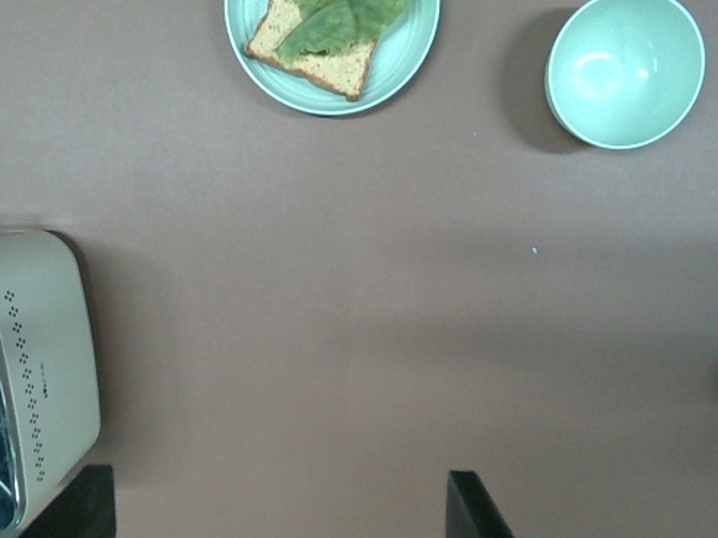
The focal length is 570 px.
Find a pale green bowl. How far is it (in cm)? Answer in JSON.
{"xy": [625, 70], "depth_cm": 53.1}
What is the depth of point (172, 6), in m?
0.54
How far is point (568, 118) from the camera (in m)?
0.53
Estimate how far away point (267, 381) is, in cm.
61.3
